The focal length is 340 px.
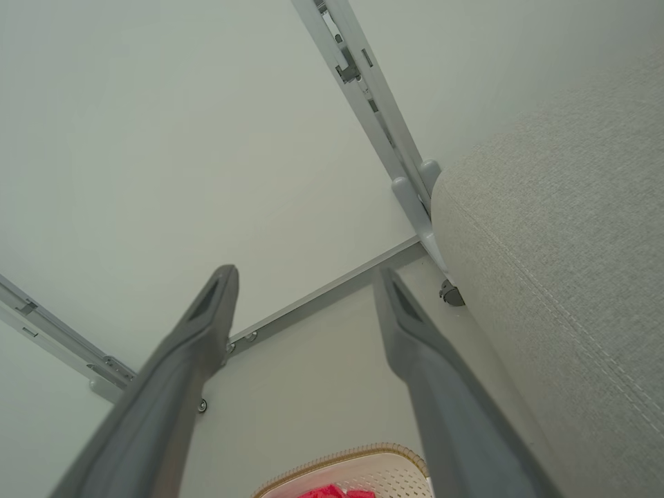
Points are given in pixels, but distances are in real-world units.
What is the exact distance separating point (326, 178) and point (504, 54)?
423 millimetres

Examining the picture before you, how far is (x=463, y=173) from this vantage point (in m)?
0.470

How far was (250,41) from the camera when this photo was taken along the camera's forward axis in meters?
0.654

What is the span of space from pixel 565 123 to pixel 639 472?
0.338 metres

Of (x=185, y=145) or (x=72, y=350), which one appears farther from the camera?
(x=72, y=350)

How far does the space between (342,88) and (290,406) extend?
28.54 inches

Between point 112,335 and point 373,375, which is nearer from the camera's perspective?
point 373,375

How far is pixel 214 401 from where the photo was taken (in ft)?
3.072

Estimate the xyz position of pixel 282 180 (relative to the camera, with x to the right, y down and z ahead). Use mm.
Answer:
(-115, -158, 788)

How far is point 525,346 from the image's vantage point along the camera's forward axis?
0.990 feet

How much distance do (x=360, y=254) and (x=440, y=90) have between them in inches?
15.98

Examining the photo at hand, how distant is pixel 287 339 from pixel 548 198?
2.617 feet

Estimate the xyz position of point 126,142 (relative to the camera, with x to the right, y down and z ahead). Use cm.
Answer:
(-44.9, -23.6, 70.6)

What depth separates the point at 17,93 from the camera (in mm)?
624

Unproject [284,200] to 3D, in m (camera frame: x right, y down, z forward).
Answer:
(-0.114, -0.117, 0.811)

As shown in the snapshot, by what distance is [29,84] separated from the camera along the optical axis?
620mm

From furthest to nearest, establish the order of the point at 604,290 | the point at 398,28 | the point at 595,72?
the point at 398,28 → the point at 595,72 → the point at 604,290

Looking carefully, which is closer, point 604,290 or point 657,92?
point 604,290

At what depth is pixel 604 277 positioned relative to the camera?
25.4 cm

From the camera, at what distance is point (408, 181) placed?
81.6 cm

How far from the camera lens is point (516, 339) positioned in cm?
31.6

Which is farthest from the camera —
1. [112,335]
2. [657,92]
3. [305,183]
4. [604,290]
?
[112,335]

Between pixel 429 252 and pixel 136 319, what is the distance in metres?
0.836
